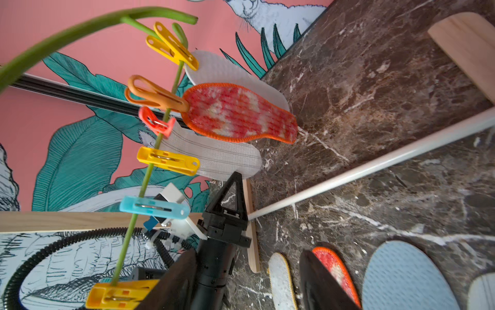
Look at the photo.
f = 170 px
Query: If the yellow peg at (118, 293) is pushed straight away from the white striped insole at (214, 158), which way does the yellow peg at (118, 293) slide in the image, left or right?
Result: left
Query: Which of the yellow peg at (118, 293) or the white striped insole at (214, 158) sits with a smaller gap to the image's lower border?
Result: the yellow peg
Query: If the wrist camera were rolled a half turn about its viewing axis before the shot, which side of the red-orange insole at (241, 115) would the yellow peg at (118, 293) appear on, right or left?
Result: right
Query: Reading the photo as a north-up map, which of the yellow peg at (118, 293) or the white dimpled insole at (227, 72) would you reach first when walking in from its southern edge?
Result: the yellow peg
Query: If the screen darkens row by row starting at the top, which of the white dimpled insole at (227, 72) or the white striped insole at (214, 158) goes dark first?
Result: the white dimpled insole
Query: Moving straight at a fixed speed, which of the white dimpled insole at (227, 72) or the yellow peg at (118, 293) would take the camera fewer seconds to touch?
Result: the yellow peg
